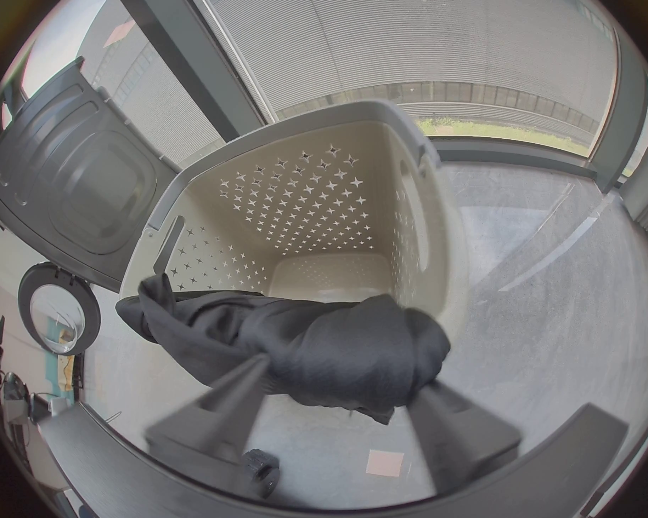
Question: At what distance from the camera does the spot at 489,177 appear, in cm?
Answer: ~47.8 centimetres

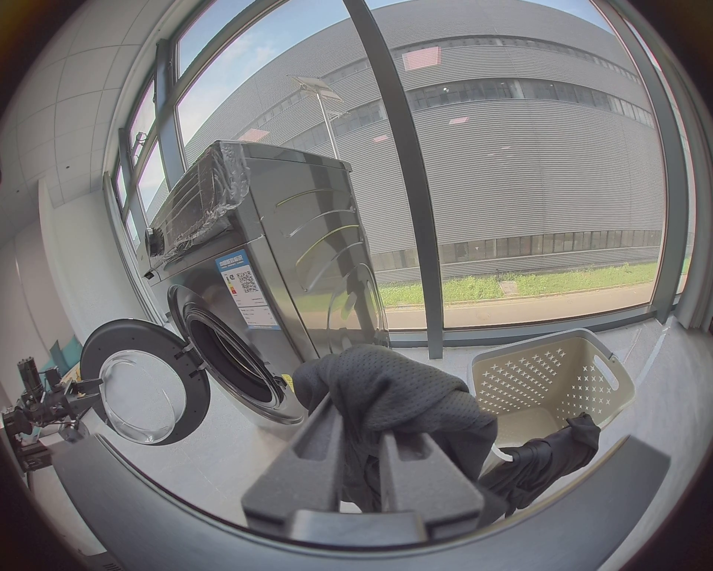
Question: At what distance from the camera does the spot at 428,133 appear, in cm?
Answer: ~57.9 centimetres

